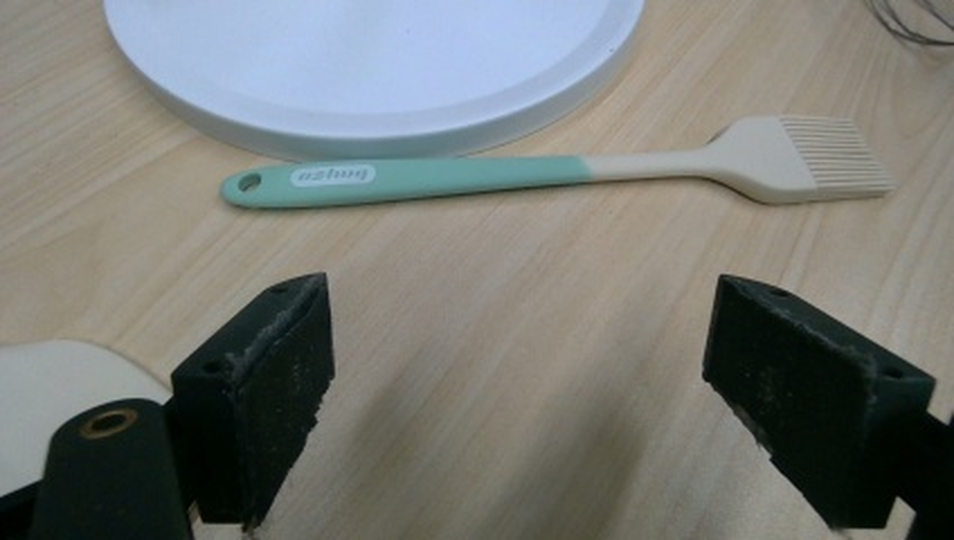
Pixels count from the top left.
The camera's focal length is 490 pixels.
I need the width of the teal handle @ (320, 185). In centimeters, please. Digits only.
1.2
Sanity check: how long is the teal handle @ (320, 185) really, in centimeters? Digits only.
10.9
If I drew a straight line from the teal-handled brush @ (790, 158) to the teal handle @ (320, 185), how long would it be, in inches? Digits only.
5.6
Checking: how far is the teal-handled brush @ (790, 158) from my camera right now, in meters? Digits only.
0.150
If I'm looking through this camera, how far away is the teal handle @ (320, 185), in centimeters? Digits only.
14.2
